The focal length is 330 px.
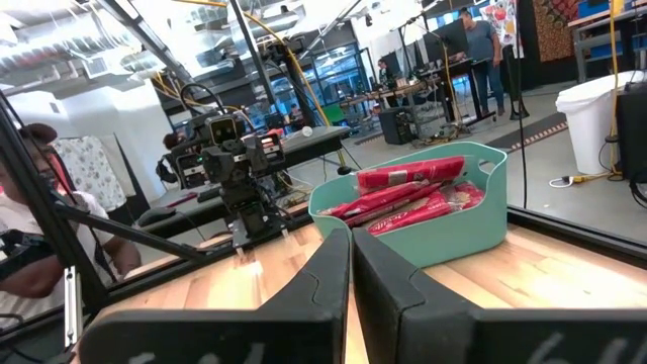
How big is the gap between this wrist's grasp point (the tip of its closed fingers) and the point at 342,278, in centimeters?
3.9

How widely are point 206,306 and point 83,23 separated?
4493 mm

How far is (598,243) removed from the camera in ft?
1.205

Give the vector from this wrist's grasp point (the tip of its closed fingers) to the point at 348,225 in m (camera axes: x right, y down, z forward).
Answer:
(0.025, 0.041, 0.342)

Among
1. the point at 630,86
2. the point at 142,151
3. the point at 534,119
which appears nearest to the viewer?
the point at 630,86

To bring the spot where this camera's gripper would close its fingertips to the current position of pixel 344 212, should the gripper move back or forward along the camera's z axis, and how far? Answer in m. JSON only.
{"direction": "forward", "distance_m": 0.349}

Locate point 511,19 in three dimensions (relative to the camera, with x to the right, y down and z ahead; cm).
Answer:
(195.7, -169.0, 337.0)

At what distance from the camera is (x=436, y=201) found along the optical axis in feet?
1.435

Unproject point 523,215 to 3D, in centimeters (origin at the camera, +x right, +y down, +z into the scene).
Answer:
(28.5, 4.7, 46.3)

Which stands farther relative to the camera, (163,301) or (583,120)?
(583,120)

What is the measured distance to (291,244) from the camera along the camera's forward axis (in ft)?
2.242

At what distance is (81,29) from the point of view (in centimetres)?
368.8

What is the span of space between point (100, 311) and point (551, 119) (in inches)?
157.02

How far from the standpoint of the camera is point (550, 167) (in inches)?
95.81

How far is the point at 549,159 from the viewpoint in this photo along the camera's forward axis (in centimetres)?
257.6

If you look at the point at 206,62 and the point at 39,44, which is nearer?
the point at 39,44

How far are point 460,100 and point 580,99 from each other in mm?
2120

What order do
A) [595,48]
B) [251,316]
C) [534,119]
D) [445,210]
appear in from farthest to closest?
1. [534,119]
2. [595,48]
3. [445,210]
4. [251,316]

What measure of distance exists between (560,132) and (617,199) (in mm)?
1505

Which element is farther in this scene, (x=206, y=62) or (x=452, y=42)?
(x=206, y=62)

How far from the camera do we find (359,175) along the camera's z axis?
49.6 centimetres

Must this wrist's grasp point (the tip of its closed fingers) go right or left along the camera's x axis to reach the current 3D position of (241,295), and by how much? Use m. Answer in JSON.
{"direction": "left", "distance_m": 0.145}

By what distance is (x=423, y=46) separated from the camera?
12.992 feet

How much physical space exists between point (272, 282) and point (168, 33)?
477.8 centimetres

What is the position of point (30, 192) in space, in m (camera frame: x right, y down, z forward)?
(-0.551, 0.019, 0.615)

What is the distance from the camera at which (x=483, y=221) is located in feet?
1.381

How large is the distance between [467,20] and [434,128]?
122.5 centimetres
